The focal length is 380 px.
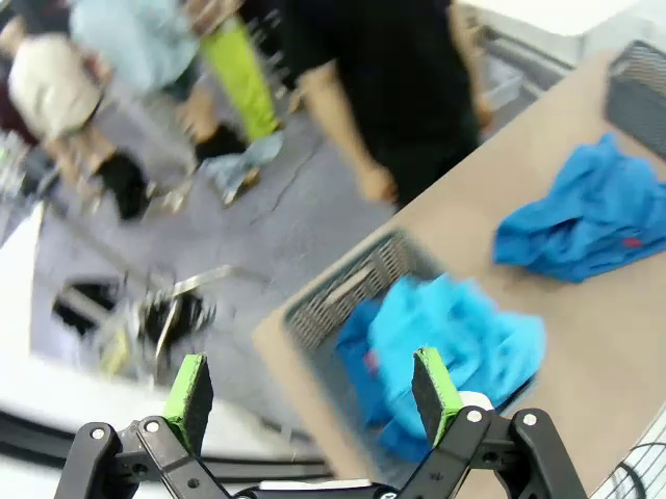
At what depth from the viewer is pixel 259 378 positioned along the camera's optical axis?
161.5 cm

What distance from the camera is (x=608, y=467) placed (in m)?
0.366

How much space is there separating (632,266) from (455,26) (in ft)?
2.025

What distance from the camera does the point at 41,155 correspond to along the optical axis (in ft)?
11.272

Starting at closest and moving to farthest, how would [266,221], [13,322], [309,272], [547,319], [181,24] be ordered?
[547,319], [13,322], [181,24], [309,272], [266,221]

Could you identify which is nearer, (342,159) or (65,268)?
(342,159)

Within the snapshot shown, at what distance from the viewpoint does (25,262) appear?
4.135 feet

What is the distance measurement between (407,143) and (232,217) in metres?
1.515

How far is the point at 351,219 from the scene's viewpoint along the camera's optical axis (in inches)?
72.95

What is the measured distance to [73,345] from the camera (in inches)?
82.91

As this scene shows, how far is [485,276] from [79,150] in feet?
8.641

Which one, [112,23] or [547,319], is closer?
[547,319]

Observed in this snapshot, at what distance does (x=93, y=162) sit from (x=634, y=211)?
2.864m

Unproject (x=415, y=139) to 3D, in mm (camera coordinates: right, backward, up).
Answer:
(208, -835, 271)

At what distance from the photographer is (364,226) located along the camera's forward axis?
1.804 m

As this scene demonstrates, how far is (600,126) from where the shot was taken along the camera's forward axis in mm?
635

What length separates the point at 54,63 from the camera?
169.7 cm

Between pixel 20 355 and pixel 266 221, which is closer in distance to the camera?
pixel 20 355

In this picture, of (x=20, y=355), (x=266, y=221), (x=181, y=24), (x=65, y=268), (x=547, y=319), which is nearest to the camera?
(x=547, y=319)

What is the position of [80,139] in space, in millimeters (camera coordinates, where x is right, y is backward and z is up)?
(-1661, -2096, 789)

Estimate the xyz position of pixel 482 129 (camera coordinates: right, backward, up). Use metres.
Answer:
(0.418, -0.915, 0.340)

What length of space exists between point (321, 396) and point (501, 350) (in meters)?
0.306

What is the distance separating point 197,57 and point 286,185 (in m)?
0.876
